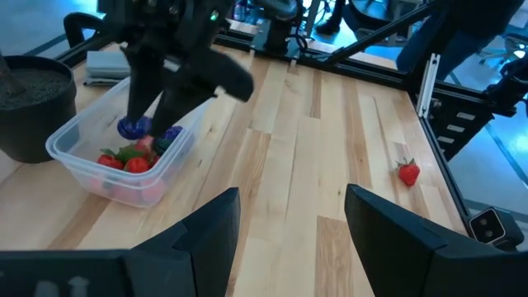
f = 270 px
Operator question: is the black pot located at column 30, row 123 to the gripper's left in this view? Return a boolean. true
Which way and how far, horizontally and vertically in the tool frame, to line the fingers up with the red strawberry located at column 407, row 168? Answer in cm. 22.2 to the right / 12.2 down
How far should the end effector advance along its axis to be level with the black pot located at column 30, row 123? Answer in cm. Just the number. 19.4
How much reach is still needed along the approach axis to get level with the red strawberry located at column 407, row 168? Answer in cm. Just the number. 30.8
